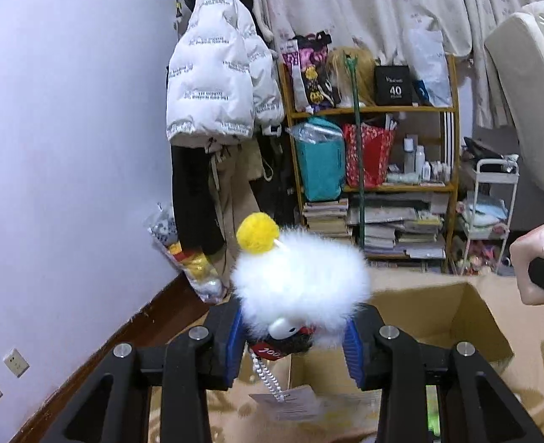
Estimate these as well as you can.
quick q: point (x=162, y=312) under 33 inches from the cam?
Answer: no
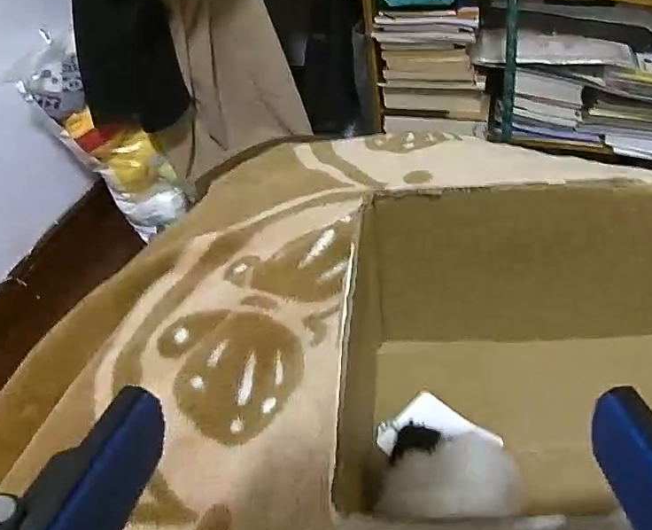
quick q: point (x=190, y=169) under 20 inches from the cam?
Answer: no
